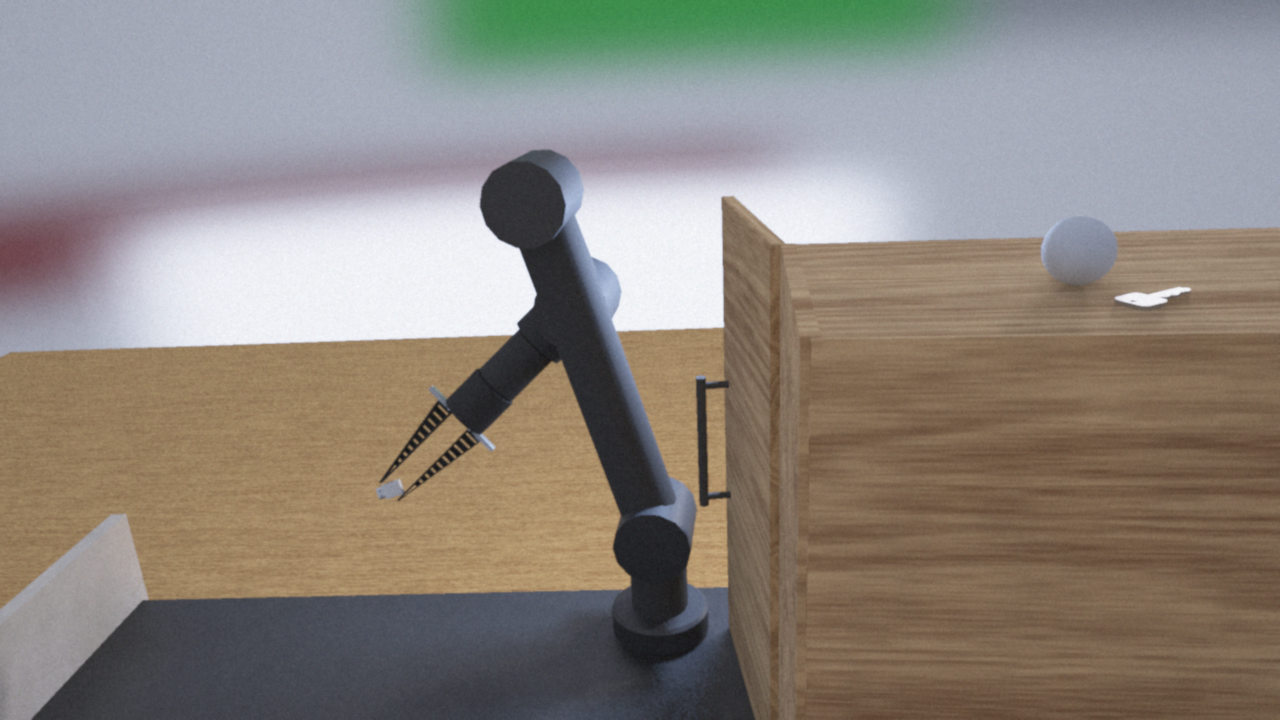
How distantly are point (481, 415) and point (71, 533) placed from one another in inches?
118.12

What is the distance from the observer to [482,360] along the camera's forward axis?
4.949 m

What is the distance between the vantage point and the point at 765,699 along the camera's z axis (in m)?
0.893

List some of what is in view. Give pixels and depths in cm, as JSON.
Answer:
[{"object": "plug", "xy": [390, 489], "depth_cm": 110.7}]

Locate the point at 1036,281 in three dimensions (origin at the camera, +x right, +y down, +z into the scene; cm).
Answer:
(25.3, -5.0, 58.4)

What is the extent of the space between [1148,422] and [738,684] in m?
0.644

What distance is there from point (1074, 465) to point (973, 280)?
0.142 m

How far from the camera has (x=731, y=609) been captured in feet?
3.562

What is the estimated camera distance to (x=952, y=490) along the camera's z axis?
1.698ft

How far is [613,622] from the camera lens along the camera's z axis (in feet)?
3.640

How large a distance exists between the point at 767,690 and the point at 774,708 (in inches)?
0.68

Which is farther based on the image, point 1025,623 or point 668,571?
point 668,571

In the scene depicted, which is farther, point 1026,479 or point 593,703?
point 593,703

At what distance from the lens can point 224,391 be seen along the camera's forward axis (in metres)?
4.681

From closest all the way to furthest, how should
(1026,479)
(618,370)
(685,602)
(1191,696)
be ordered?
(1026,479) < (1191,696) < (618,370) < (685,602)

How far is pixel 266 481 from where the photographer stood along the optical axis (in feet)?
12.031

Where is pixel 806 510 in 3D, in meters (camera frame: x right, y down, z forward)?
(0.097, 0.088, 0.535)

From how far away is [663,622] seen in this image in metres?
1.079
